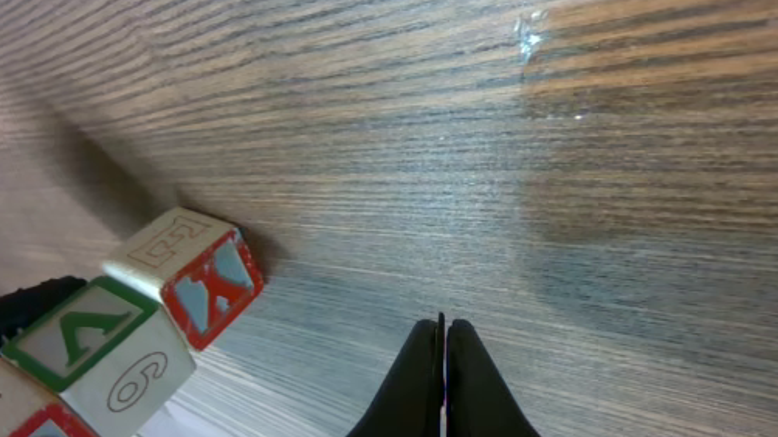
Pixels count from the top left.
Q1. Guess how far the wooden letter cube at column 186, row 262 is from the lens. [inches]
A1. 5.7 in, roughly.

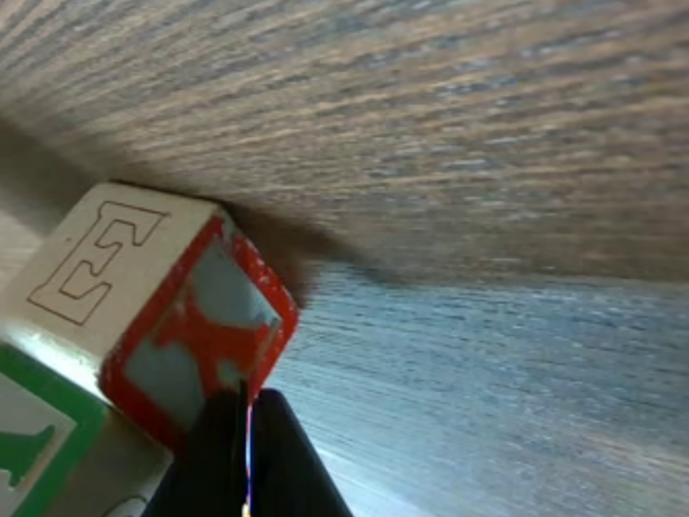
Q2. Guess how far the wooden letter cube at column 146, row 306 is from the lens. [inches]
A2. 3.4 in, roughly.

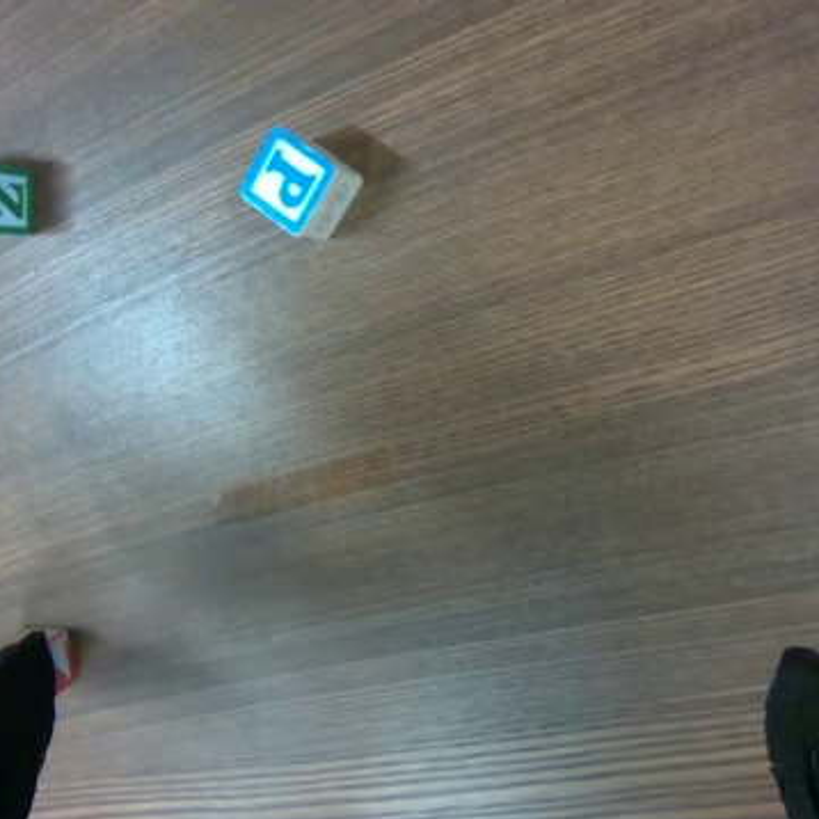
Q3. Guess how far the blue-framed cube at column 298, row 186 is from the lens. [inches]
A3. 10.6 in, roughly.

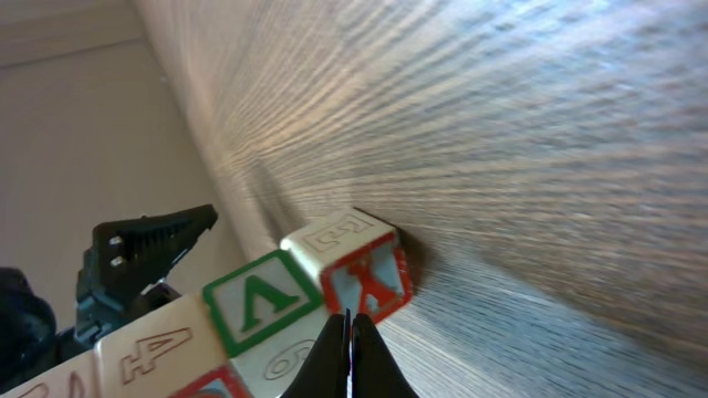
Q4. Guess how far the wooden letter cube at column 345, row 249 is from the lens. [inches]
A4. 4.3 in, roughly.

